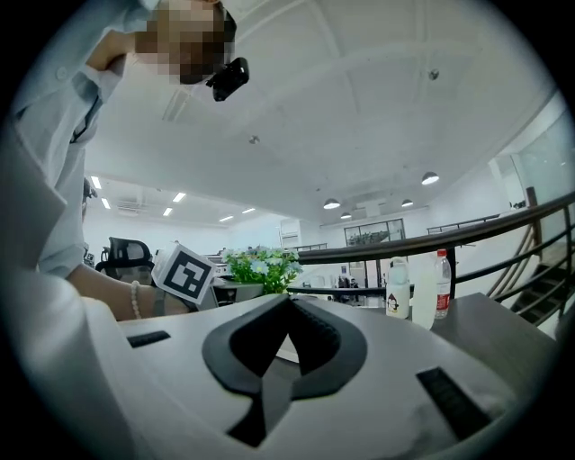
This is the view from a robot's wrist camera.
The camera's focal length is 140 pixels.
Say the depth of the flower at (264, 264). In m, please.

0.286 metres

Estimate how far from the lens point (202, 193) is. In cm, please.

233.3 centimetres

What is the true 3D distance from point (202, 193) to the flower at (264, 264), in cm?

270.1 centimetres

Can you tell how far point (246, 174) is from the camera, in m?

3.109 metres

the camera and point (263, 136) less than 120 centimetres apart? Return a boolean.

False

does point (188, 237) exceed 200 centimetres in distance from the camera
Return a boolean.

True

